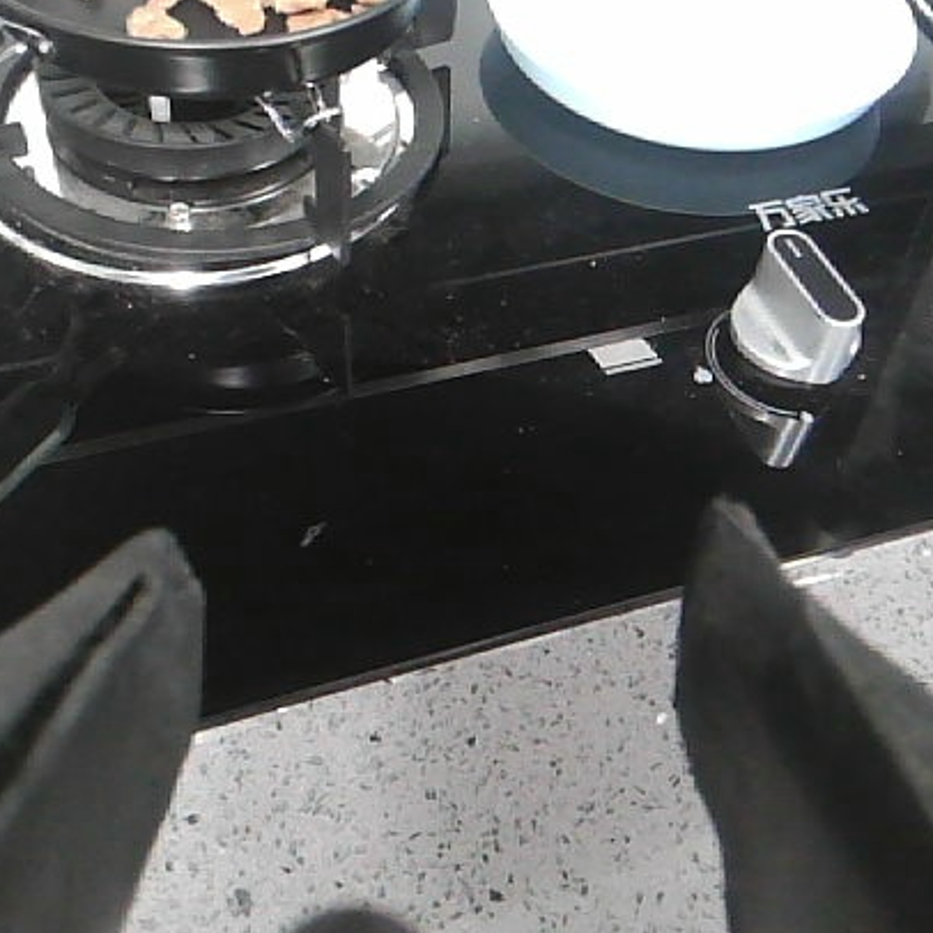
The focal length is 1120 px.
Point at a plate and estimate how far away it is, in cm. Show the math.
Pixel: (697, 21)
Opposite edges: (497, 21), (913, 21)
Apparent size = 913 − 497 = 416 px
True size ≈ 17.9 cm
Depth = focal length × true size / apparent size = 1120 × 17.9 / 416 = 48.2 cm
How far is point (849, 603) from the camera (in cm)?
32.3
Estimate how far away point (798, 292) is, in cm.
35.1
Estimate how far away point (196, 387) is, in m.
0.359
